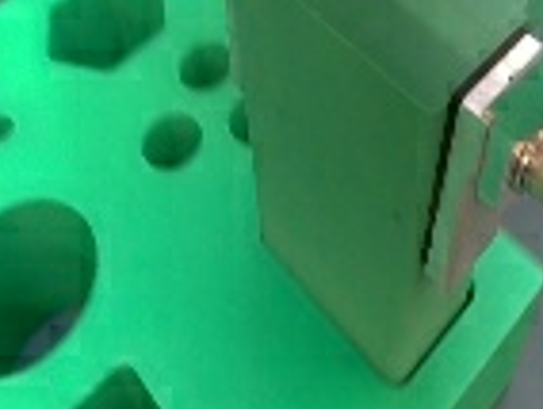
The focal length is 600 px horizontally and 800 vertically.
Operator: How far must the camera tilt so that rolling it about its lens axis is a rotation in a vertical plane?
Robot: approximately 47 degrees
